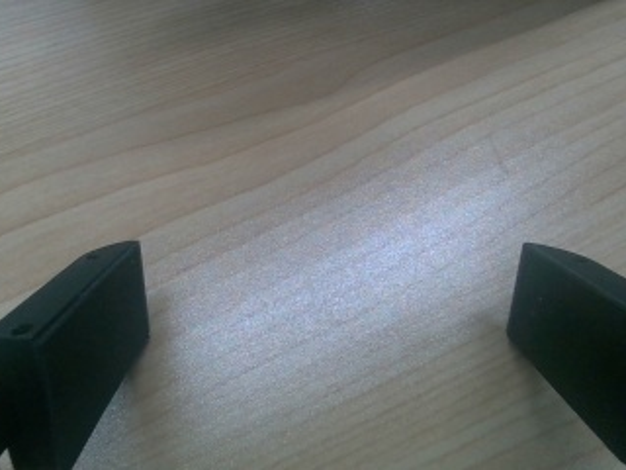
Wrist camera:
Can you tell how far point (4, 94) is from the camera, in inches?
6.9 inches
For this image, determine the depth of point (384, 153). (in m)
0.163 metres
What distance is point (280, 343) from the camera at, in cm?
12.5 centimetres
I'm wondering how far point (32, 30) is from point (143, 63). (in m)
0.064 metres
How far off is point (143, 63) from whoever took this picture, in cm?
18.5 centimetres
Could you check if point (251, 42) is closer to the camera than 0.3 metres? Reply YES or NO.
YES
